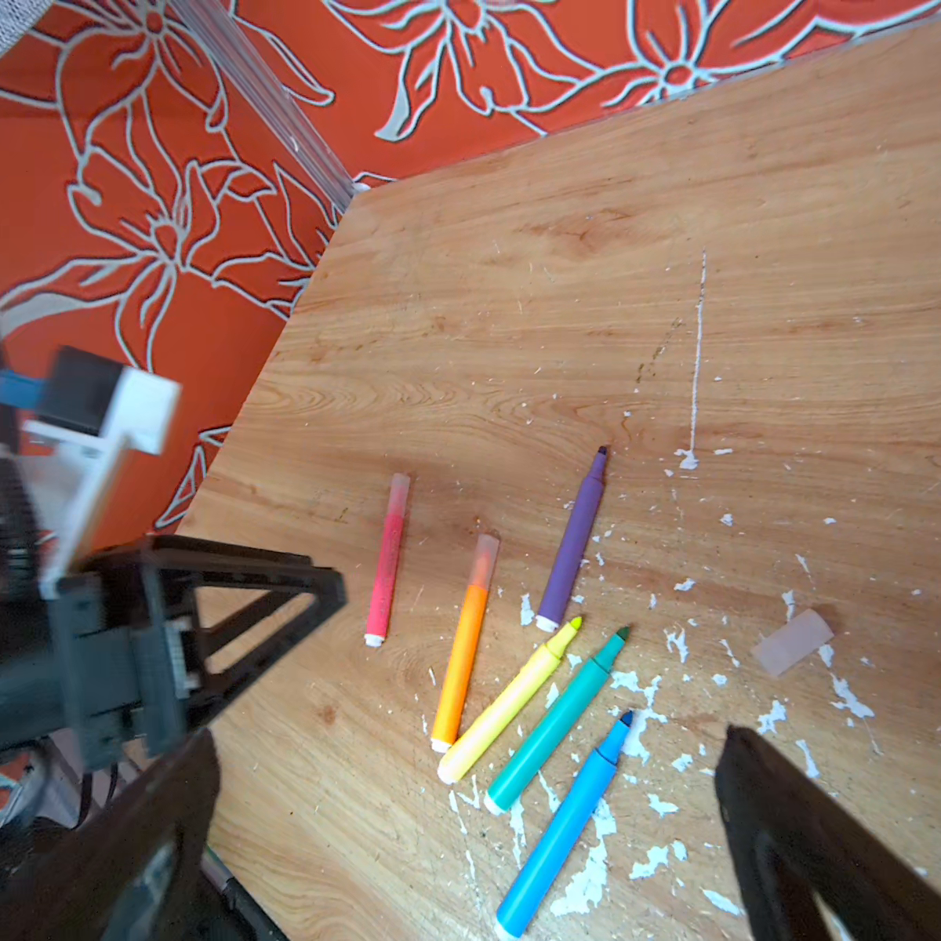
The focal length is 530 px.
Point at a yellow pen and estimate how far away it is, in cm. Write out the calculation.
Pixel: (473, 742)
Endpoints: (441, 780), (580, 618)
Apparent span = sqrt((580 - 441)^2 + (780 - 618)^2) = 213 px
Physical span: about 12.5 cm
Depth = focal length * physical span / apparent span = 530 * 12.5 / 213 = 31.1 cm
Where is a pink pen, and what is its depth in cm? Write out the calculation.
Pixel: (384, 586)
Endpoints: (374, 647), (403, 474)
Apparent span = sqrt((403 - 374)^2 + (647 - 474)^2) = 175 px
Physical span: about 13.6 cm
Depth = focal length * physical span / apparent span = 530 * 13.6 / 175 = 41.2 cm
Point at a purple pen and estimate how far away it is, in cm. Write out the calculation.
Pixel: (572, 546)
Endpoints: (544, 631), (607, 448)
Apparent span = sqrt((607 - 544)^2 + (631 - 448)^2) = 194 px
Physical span: about 12.4 cm
Depth = focal length * physical span / apparent span = 530 * 12.4 / 194 = 33.9 cm
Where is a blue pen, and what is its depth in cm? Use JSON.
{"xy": [541, 870], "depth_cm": 27.1}
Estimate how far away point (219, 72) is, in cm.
68.3
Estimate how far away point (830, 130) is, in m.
0.402
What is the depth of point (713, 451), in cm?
33.7
